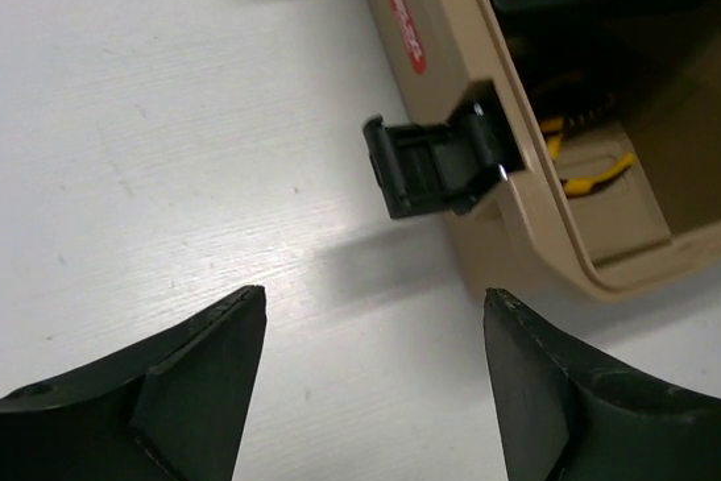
Q: Would the yellow-handled pliers located at (581, 185) remain out ahead of the end effector after it moves 10 cm forward? Yes or no?
A: Yes
Q: Sideways adjustment for the black latch located at (434, 164) (cm)?
A: Right 2.8 cm
Q: Q: lateral offset of the yellow-handled pliers located at (581, 185) from the end effector's fingertips. [cm]
A: Right 16.5 cm
Q: Tool tip moves 30 cm along its heading. Still short of the black latch located at (434, 164) afterwards? Yes or no?
A: No
